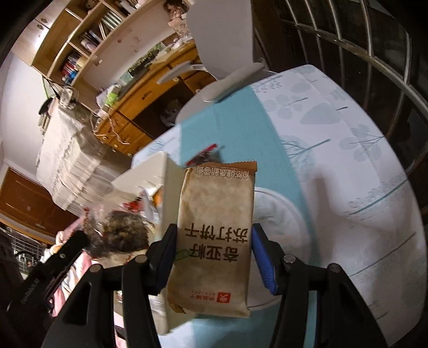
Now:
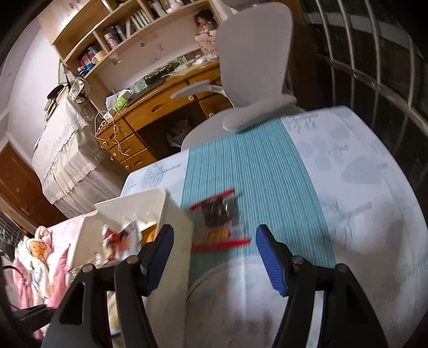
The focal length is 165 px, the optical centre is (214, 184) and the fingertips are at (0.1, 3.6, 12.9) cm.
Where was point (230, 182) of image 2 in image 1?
[214, 141]
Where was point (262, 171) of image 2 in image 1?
[237, 128]
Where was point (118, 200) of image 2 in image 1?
[129, 173]
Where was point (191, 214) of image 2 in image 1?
[187, 167]
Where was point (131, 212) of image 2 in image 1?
[141, 180]
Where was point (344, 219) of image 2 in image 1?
[304, 153]
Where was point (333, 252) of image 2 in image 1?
[296, 179]
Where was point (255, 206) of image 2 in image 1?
[234, 153]
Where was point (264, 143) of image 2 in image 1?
[237, 106]
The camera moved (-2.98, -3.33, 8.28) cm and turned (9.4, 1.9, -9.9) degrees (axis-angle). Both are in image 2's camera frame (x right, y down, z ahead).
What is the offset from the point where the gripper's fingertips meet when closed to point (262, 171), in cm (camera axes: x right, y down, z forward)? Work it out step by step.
Same point in image 1: (237, 128)
Lens distortion: small
Corrected for the turn = (237, 128) rotated by (-9.4, -1.9, 9.9) degrees = (237, 161)
Disparity in x = 237 - 262 = -25 px
Pixels from centre = 237 - 214 = 23 px
Depth = (focal length * move right - pixels from centre * move ahead) / disparity = (165 * (-2.98) - 23 * 8.28) / (-25) = (-491.7 - 190.44) / (-25) = -682.14 / (-25) = 27.3 cm
Right of the camera: about 8.2 cm
Down from the camera: about -2.1 cm
From the fingertips = (right, down, depth) - fingertips = (8.2, -2.1, 27.3) - (0.1, 3.6, 12.9) = (8.1, -5.7, 14.4) cm
Between the fingers? no
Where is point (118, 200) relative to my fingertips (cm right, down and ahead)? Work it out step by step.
Same point in image 1: (129, 173)
Lens distortion: too large to triangulate
Depth by eye: about 25.3 cm
Right of the camera: about -17.1 cm
Down from the camera: about 2.7 cm
From the fingertips = (right, down, depth) - fingertips = (-17.1, 2.7, 25.3) - (0.1, 3.6, 12.9) = (-17.2, -0.9, 12.4) cm
Between the fingers? no
